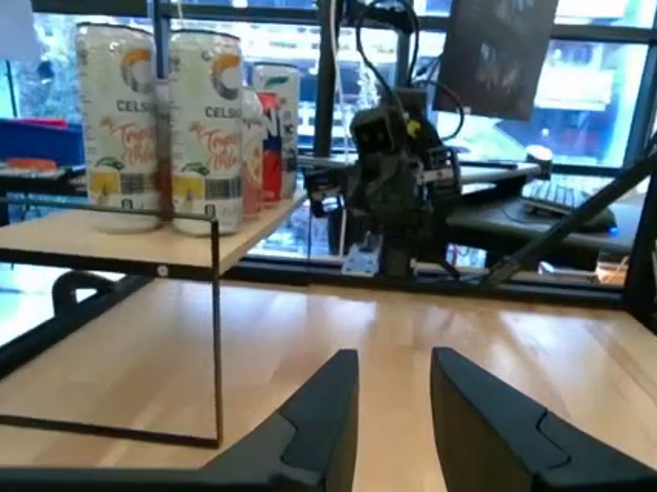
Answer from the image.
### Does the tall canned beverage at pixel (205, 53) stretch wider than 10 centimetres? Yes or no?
No.

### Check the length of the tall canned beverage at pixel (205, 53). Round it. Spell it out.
Thirteen centimetres.

